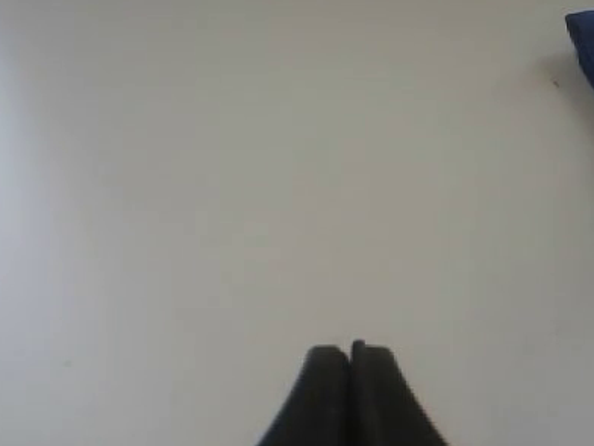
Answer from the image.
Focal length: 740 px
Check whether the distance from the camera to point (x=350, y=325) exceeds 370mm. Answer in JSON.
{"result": false}
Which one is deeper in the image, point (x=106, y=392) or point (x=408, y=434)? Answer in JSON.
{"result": "point (x=106, y=392)"}
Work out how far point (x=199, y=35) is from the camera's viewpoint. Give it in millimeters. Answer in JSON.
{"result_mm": 455}
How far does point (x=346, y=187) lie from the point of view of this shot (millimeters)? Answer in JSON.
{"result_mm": 346}
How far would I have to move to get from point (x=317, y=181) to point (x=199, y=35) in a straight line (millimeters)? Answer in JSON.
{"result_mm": 157}
